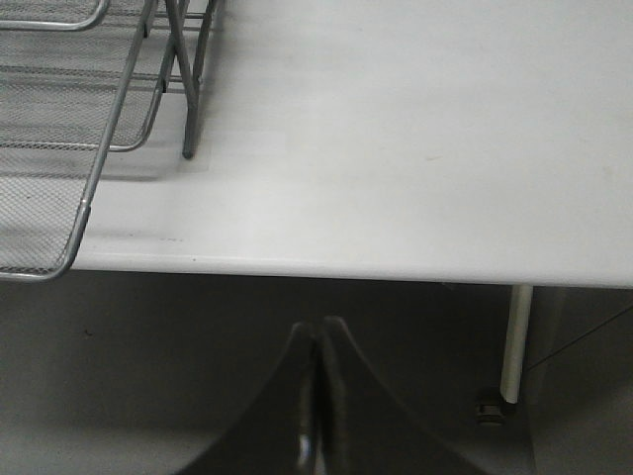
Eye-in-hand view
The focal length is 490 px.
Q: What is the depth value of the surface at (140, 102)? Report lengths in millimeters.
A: 503
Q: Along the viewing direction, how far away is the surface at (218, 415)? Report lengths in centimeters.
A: 108.5
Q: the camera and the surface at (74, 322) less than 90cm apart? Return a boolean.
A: false
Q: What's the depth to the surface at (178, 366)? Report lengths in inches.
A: 44.6
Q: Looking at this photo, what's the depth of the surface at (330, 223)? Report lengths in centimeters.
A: 44.7
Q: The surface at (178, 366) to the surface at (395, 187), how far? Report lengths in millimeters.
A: 853
